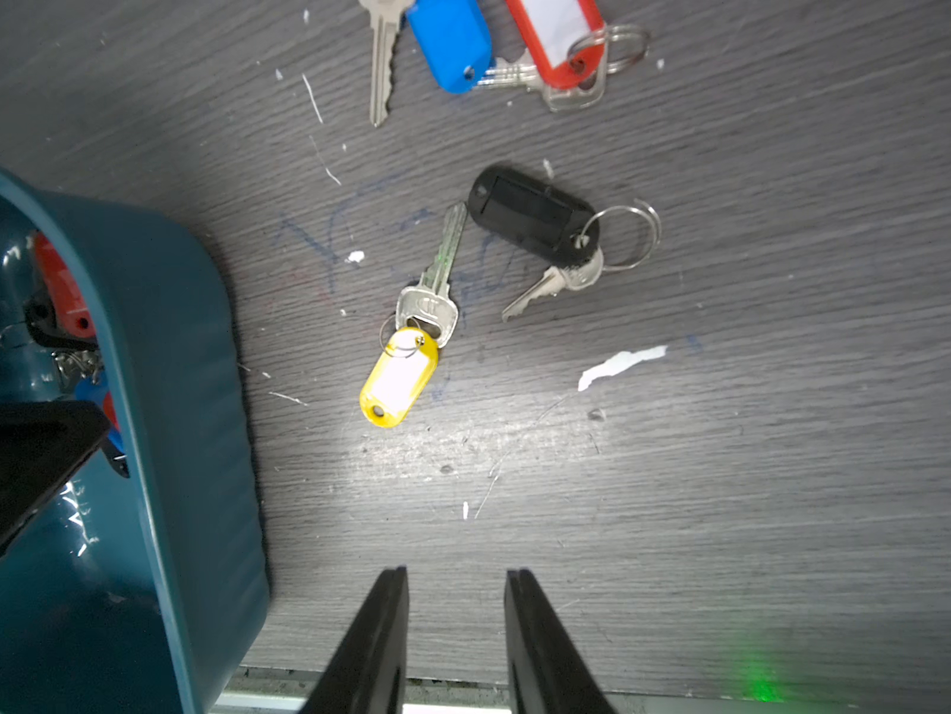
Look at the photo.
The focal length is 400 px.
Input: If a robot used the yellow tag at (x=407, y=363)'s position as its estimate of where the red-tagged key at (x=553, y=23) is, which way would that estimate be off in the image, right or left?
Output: left
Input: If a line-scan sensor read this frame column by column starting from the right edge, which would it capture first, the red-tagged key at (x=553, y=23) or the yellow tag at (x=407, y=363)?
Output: the red-tagged key
